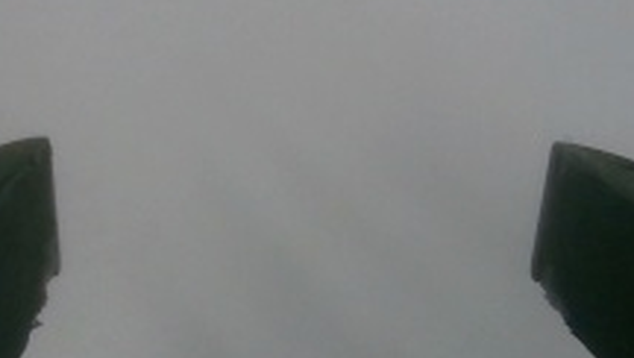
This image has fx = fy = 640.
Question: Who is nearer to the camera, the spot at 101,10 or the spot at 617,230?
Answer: The spot at 617,230

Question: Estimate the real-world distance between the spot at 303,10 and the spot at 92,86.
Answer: 9.7 centimetres

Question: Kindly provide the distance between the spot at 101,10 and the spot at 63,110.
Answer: 5.6 centimetres

